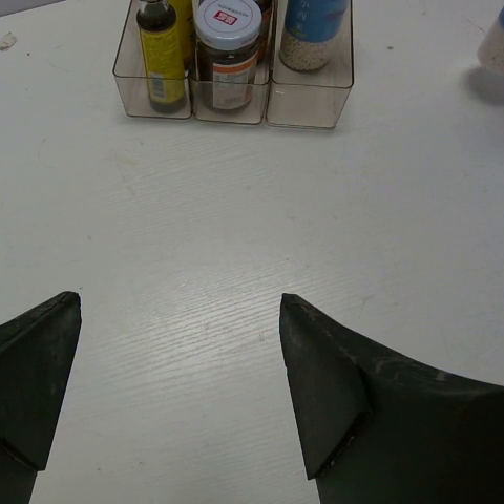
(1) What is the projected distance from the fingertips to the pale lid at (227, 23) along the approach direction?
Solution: 32.0 cm
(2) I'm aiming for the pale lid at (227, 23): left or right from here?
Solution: right
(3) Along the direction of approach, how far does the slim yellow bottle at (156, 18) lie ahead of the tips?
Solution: 31.3 cm
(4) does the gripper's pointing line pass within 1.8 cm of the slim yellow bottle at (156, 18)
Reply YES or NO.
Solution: NO
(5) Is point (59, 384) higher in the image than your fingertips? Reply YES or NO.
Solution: NO
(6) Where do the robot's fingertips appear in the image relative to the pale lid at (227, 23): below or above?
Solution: below
